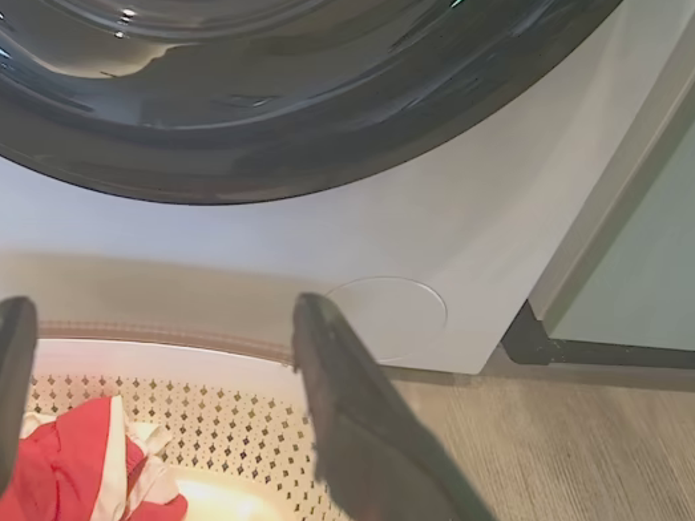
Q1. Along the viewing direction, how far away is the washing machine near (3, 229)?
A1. 47.9 centimetres.

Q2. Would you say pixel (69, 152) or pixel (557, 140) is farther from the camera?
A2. Pixel (557, 140).

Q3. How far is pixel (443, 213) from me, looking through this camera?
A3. 50.2 centimetres.

